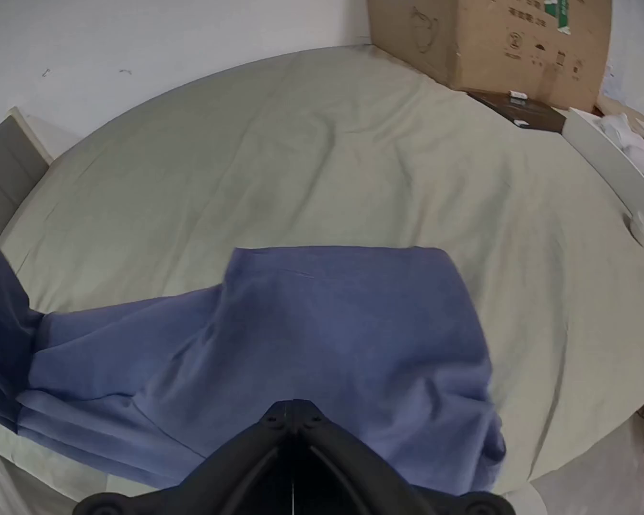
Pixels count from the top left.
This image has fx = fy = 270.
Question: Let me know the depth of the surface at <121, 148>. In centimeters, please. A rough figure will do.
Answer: about 51 centimeters

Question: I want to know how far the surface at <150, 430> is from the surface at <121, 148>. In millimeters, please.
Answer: about 652 millimeters

